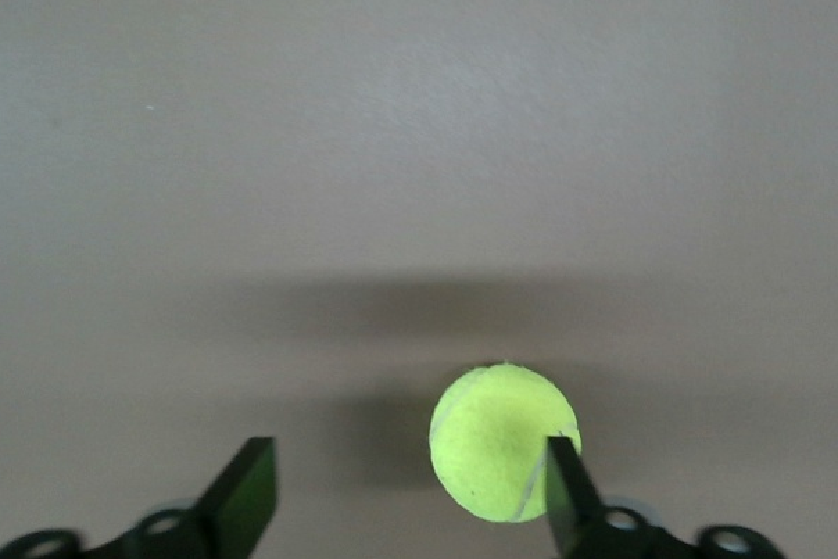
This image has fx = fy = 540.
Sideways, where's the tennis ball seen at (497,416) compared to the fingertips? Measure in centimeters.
right 3.1
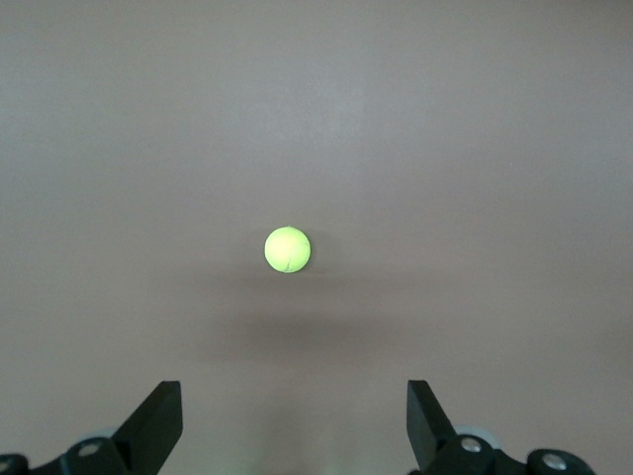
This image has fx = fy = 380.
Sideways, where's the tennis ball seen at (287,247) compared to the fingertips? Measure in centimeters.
left 3.5
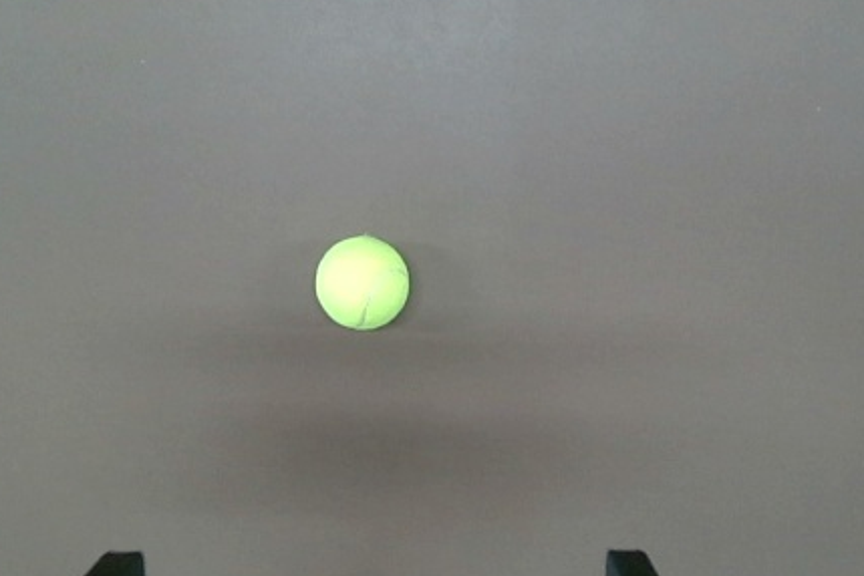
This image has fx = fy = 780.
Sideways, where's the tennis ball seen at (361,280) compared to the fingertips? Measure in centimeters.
left 3.5
